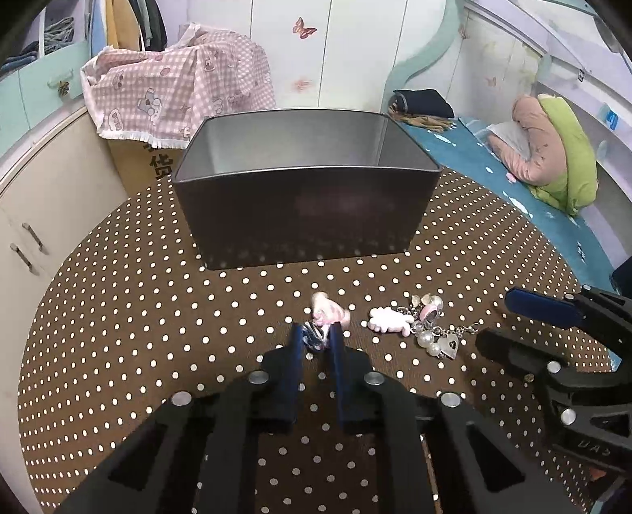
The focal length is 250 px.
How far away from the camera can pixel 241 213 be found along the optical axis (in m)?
0.123

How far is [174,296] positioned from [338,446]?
0.128 metres

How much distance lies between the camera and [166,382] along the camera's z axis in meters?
0.105

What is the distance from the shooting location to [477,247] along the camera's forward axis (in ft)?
0.599

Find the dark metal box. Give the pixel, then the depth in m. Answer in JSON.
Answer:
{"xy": [305, 215], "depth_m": 0.131}

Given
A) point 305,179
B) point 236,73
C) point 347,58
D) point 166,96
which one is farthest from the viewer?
point 347,58

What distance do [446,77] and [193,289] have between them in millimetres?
1731

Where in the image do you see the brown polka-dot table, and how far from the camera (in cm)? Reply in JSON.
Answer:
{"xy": [155, 320], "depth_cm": 12.7}

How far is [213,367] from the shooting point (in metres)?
0.114

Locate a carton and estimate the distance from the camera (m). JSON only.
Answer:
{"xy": [138, 164], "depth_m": 0.714}

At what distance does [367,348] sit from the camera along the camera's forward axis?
0.127 metres

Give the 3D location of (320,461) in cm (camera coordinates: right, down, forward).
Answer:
(0.2, 9.5, 8.8)

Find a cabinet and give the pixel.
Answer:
(41,223)

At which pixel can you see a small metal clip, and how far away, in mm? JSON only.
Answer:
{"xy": [329, 314], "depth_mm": 132}

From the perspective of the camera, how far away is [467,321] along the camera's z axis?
0.139 meters

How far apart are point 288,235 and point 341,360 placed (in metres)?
0.077

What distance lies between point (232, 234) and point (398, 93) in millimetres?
1367

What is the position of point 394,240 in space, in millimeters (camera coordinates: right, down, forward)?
(52, -11, 161)

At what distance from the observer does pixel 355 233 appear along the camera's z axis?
0.149 metres

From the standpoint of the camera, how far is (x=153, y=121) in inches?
21.77

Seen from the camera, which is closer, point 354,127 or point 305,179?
point 305,179

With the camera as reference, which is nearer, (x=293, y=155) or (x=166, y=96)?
(x=293, y=155)
